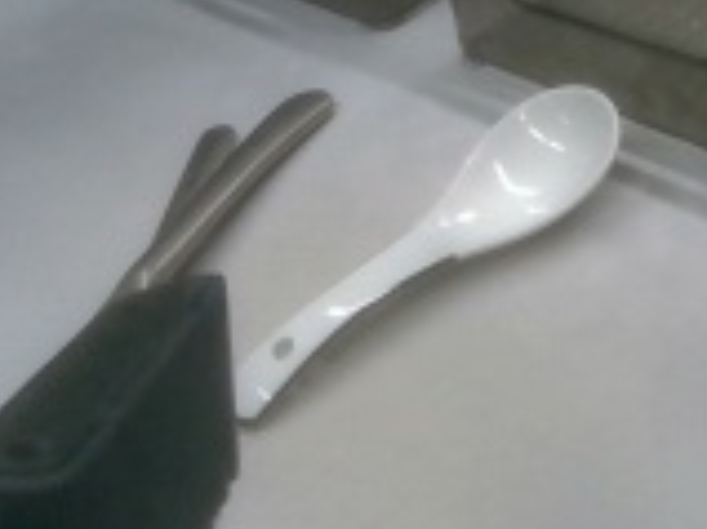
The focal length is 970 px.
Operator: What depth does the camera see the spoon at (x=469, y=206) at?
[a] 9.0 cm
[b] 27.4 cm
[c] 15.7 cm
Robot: b
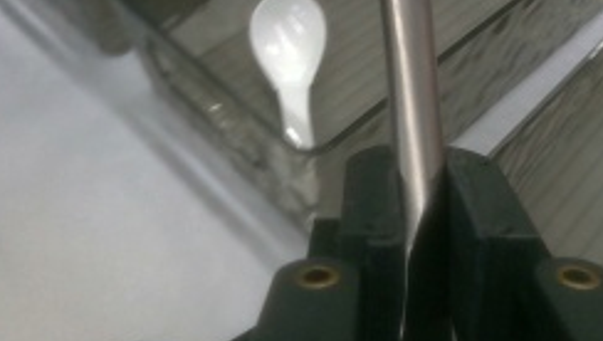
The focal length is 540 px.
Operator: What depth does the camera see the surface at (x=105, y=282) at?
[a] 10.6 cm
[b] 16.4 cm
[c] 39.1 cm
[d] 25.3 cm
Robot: d
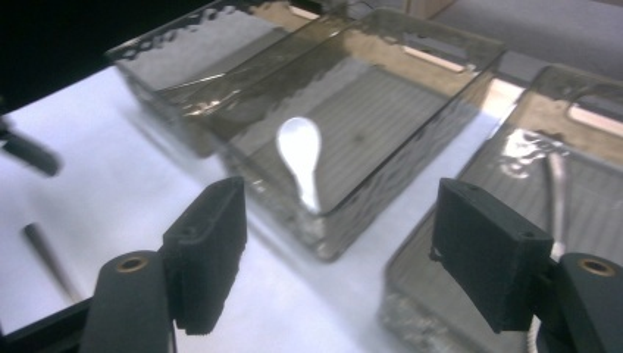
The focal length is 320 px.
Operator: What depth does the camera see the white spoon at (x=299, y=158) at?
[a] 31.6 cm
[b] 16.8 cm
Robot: a
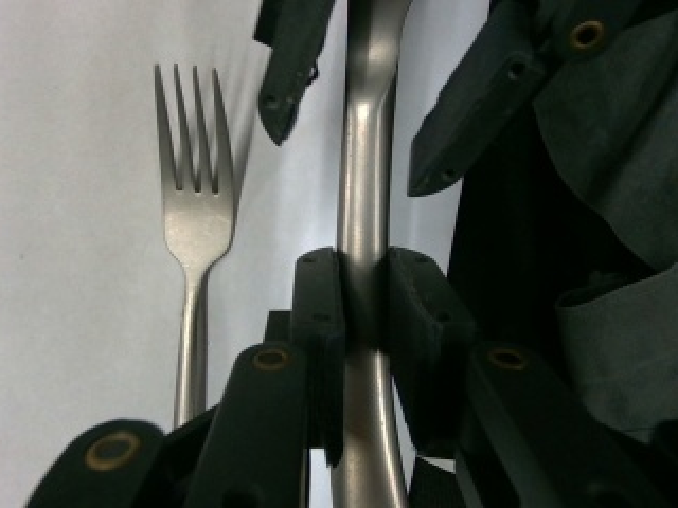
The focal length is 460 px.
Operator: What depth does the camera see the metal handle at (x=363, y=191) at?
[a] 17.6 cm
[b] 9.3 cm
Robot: b
